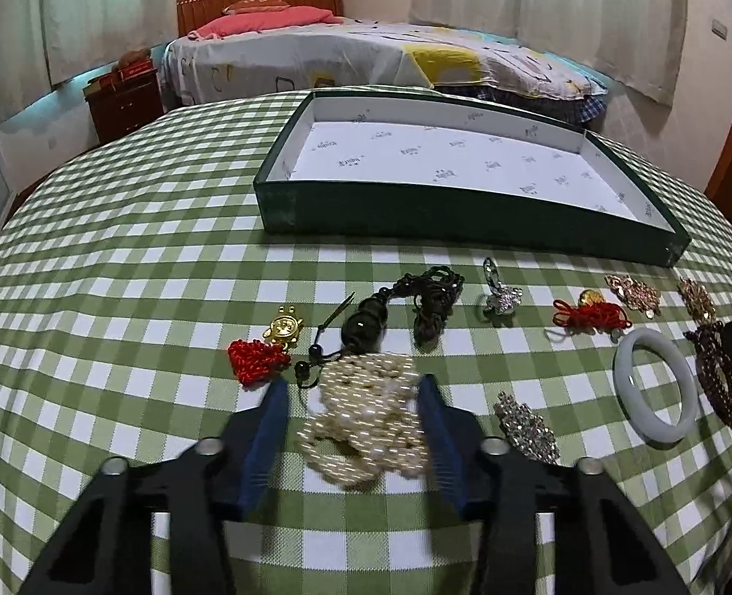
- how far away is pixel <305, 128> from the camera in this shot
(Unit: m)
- About 0.283 m.
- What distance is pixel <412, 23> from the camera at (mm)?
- About 1676 mm from the camera.
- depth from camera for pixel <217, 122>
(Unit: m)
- It's roughly 0.339 m from the lens.
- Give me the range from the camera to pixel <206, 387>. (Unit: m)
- Roughly 0.125 m from the viewpoint.
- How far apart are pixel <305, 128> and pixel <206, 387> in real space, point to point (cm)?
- Approximately 25.3 cm.
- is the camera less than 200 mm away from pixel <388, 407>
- yes
